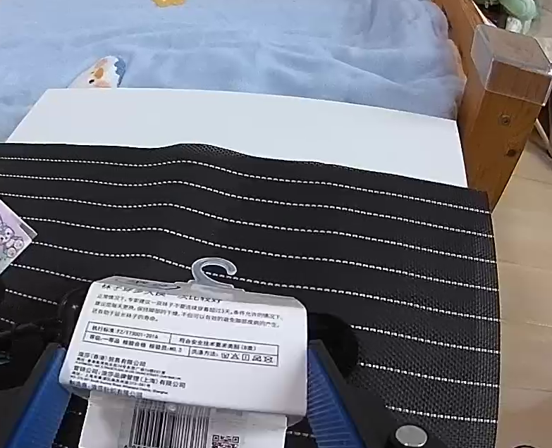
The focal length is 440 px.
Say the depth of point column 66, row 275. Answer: ~25.0 cm.
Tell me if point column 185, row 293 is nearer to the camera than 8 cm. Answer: No.
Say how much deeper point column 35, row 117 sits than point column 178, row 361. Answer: ~25.4 cm.
